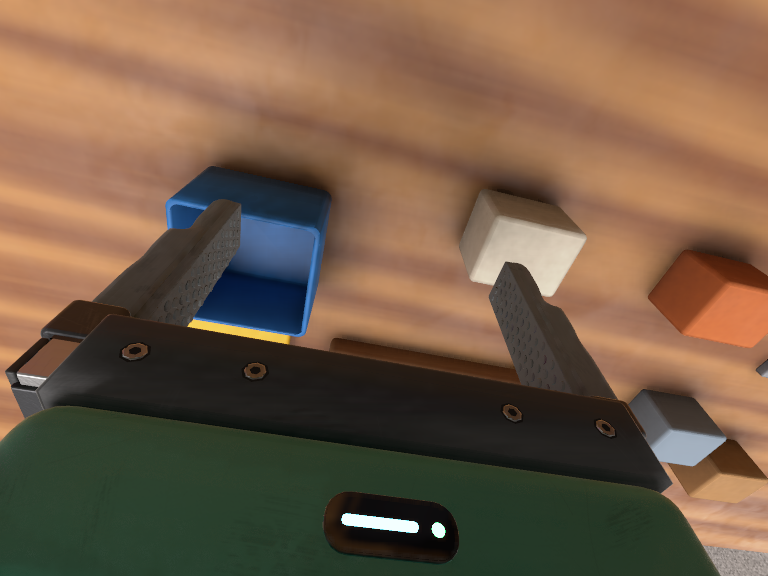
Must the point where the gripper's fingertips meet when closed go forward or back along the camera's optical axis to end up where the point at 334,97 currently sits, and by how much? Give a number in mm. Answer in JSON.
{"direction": "forward", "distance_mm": 28}

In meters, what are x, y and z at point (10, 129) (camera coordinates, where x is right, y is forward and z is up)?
(-0.195, 0.201, 0.083)

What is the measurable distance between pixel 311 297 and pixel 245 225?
0.219 ft

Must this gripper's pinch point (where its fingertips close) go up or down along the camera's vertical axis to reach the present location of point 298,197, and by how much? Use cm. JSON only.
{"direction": "up", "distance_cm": 3.2}

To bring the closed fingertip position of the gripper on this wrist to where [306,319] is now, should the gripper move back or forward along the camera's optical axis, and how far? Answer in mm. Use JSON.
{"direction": "forward", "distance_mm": 45}

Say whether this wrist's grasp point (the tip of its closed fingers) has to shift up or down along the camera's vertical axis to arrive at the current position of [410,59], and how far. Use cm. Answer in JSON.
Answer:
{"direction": "up", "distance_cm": 9.4}

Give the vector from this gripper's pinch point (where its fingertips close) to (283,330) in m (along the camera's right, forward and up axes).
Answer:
(-0.052, 0.051, -0.039)

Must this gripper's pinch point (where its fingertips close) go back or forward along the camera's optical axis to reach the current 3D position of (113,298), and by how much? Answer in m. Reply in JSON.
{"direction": "back", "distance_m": 0.071}

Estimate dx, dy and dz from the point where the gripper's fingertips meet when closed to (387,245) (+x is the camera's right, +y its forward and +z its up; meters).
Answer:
(0.006, 0.075, 0.012)

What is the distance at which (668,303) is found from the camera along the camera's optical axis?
0.242 meters

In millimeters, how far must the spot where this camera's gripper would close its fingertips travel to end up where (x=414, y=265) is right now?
87

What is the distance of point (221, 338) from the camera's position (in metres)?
0.075

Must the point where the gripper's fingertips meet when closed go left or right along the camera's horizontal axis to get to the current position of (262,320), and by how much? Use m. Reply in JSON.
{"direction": "left", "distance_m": 0.065}

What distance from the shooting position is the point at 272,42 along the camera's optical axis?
0.587ft

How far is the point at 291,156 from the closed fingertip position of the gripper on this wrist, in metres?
0.085

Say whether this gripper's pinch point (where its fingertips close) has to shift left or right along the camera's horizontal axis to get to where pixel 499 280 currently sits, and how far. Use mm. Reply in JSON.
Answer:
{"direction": "right", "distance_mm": 54}

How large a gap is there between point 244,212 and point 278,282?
8.1 centimetres

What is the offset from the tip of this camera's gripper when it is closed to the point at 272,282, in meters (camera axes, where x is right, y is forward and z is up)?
(-0.068, 0.084, -0.011)

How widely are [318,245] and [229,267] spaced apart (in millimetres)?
92

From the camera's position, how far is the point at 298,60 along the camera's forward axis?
0.600 ft
